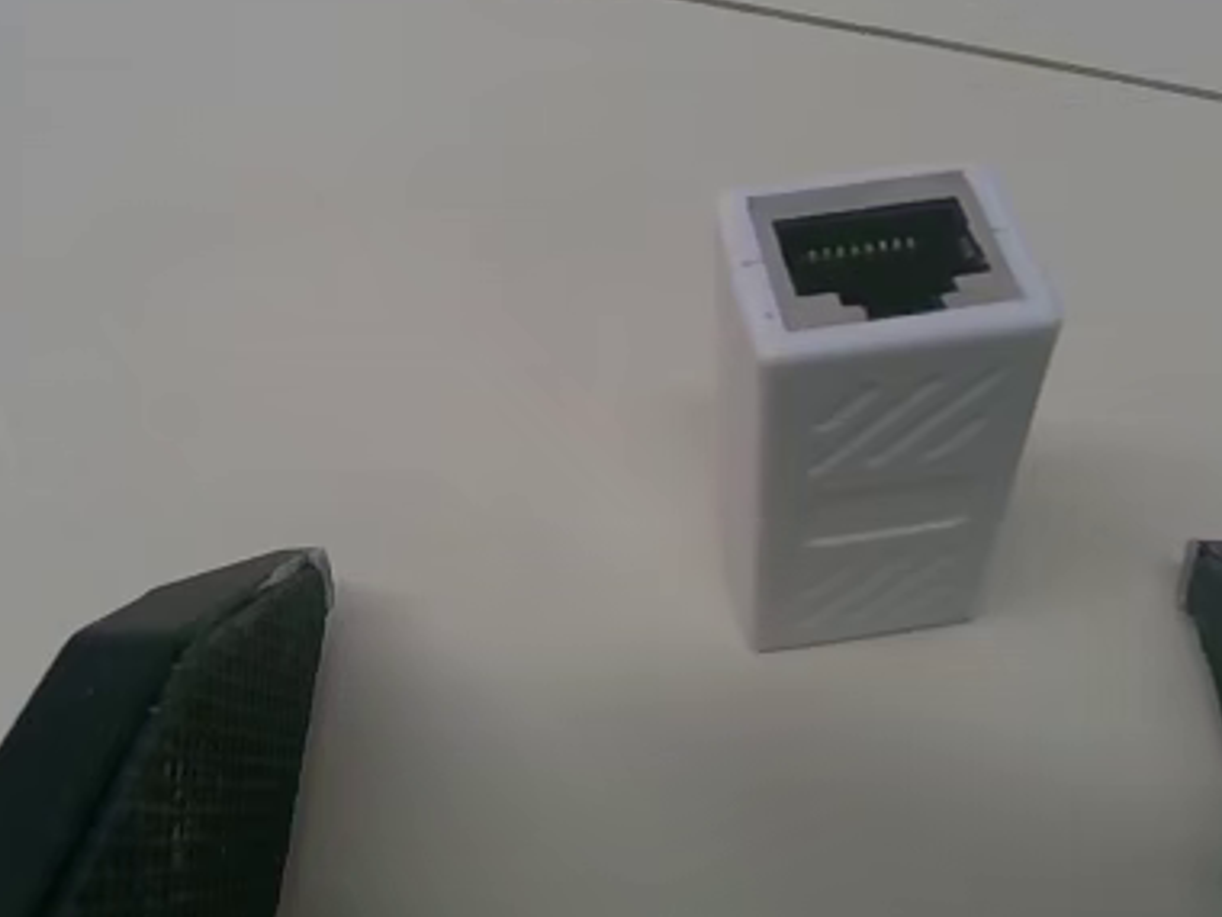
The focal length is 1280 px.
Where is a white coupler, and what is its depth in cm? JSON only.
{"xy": [885, 452], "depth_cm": 8.6}
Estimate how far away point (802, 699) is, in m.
0.10
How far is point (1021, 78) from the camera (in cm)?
14.2
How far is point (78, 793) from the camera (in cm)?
6.2
